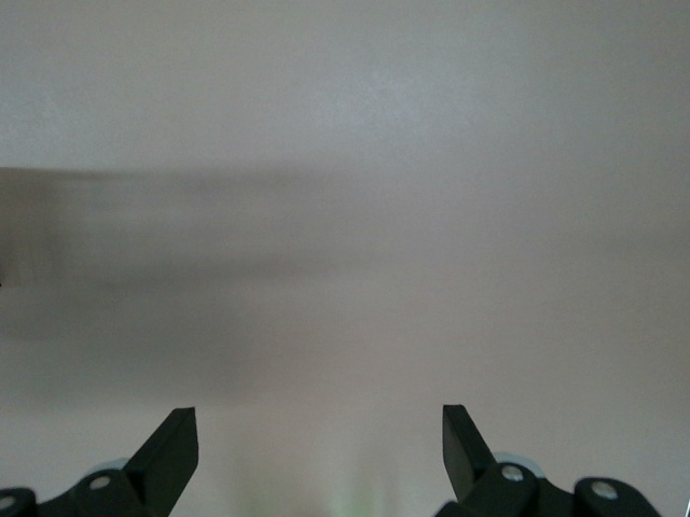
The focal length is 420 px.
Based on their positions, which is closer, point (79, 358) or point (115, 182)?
point (115, 182)

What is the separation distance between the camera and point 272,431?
2.057 feet

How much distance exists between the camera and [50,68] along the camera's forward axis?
18.59 inches

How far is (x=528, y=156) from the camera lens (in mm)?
530

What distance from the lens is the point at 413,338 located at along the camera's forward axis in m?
0.595

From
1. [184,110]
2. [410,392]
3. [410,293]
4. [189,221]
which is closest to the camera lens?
[184,110]

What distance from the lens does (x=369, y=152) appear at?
519 millimetres

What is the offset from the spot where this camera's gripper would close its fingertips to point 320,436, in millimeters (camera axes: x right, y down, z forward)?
(-30, 210, 470)

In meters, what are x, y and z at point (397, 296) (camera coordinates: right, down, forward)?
(0.068, 0.050, 0.575)

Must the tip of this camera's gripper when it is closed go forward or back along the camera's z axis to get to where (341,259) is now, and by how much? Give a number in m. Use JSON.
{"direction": "forward", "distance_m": 0.392}

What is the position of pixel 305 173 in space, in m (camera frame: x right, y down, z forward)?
(-0.053, -0.108, 0.522)

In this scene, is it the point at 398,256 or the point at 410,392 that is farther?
the point at 410,392

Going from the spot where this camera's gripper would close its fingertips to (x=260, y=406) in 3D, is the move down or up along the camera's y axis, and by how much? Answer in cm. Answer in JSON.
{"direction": "down", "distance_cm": 15.6}

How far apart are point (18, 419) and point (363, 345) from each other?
51.0cm

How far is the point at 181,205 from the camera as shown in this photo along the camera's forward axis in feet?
1.721

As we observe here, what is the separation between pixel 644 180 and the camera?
546 millimetres

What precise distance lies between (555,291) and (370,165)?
1.042 feet

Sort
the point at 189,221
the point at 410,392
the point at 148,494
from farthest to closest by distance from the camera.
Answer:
the point at 410,392, the point at 189,221, the point at 148,494

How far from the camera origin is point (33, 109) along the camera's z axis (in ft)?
1.585

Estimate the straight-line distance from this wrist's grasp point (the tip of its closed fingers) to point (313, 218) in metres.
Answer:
0.393

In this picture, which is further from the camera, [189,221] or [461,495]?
[189,221]

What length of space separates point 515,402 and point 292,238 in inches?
16.57

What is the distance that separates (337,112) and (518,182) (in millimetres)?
248

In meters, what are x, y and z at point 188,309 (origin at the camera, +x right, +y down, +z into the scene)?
(-0.217, 0.067, 0.565)

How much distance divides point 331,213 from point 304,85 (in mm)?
157

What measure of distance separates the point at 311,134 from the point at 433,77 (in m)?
0.162

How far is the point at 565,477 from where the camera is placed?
2.240ft
